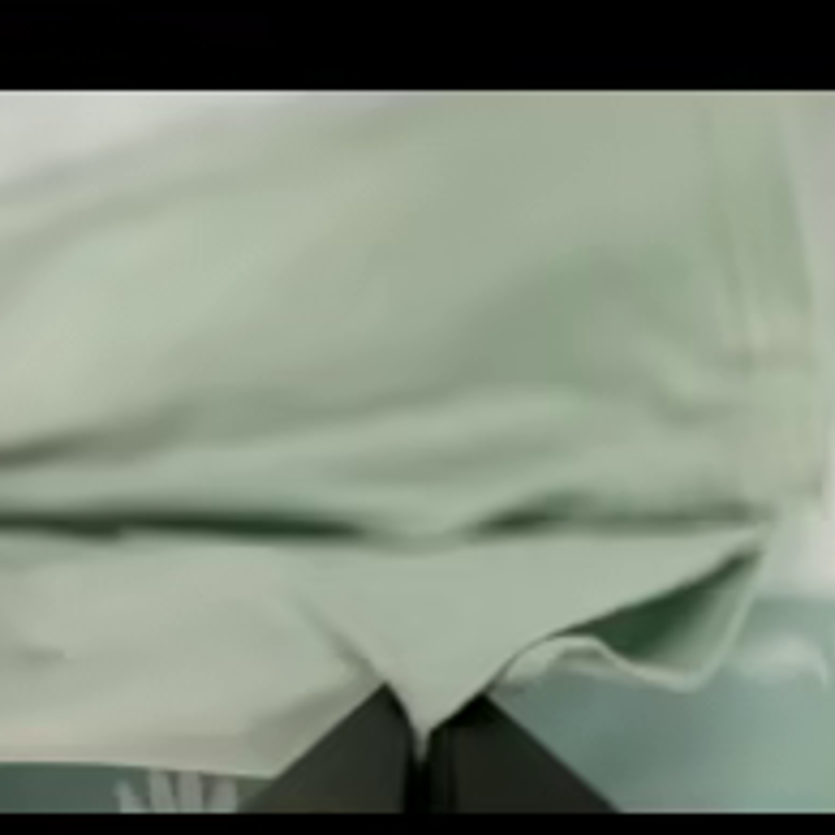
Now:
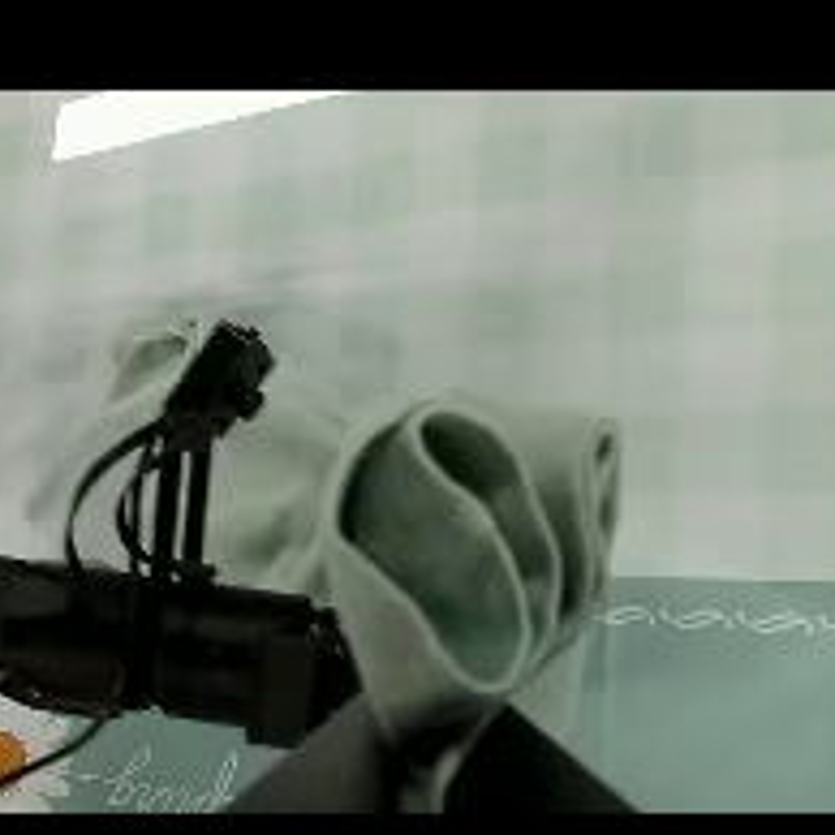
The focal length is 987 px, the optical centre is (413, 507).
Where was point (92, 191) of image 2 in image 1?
out of view
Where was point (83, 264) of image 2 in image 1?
out of view
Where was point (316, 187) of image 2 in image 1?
out of view
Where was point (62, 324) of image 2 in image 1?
out of view
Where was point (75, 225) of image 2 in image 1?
out of view
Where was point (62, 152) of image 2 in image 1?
out of view
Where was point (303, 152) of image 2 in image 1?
out of view
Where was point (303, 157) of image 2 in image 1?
out of view
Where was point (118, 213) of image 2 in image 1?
out of view
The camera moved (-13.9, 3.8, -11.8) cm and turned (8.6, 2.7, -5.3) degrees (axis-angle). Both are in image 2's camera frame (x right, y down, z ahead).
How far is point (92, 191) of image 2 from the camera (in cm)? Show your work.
In image 1: out of view, so can't triangulate
Depth by eye ≈ 65.3 cm
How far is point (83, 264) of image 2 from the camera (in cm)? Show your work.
In image 1: out of view, so can't triangulate
Depth by eye ≈ 64.8 cm
